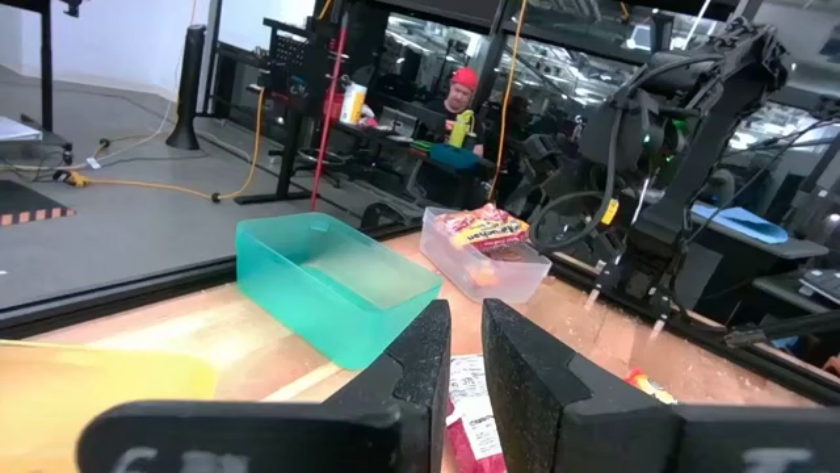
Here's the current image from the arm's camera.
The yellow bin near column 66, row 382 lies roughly 229mm from the fingertips.
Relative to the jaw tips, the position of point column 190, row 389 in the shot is lower.
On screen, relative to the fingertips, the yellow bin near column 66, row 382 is lower.
